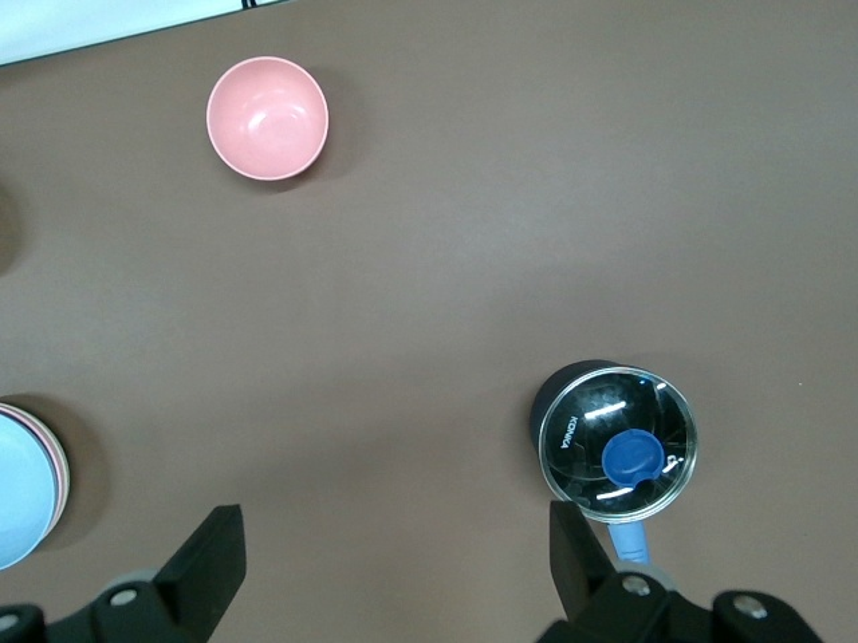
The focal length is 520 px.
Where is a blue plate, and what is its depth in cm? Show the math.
Pixel: (28, 482)
Endpoints: (28, 430), (28, 553)
Span in pixels = 553 - 430 = 123 px
True span ≈ 14.7 cm
Distance from the camera = focal length · true span / span in pixels = 520 · 14.7 / 123 = 62.1 cm
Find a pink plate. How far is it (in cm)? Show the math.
Pixel: (266, 117)
Endpoints: (267, 56), (267, 180)
Span in pixels = 180 - 56 = 124 px
True span ≈ 13.3 cm
Distance from the camera = focal length · true span / span in pixels = 520 · 13.3 / 124 = 55.8 cm
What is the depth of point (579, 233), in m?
0.628
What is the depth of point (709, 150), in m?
0.618
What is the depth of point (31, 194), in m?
0.640
